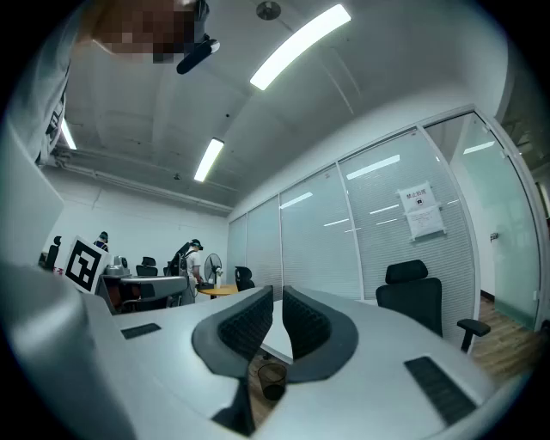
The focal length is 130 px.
the point at (x=323, y=119) depth estimate = 2.0 m
the point at (x=245, y=144) or the point at (x=276, y=205) farther away = the point at (x=245, y=144)
the point at (x=294, y=177) farther than the point at (x=346, y=294) by = 1.1 m
the point at (x=201, y=258) depth from viewpoint = 3.6 m
the point at (x=317, y=149) depth from viewpoint = 2.1 m
